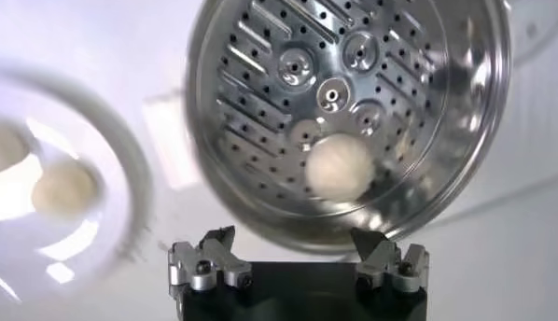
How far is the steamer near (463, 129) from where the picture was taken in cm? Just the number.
33.2
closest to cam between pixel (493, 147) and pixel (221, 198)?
pixel (221, 198)
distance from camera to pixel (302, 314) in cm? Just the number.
12.8
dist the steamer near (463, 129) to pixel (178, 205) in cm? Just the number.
40.5
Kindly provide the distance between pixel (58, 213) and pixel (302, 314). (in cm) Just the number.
46.3
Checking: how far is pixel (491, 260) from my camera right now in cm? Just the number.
65.1
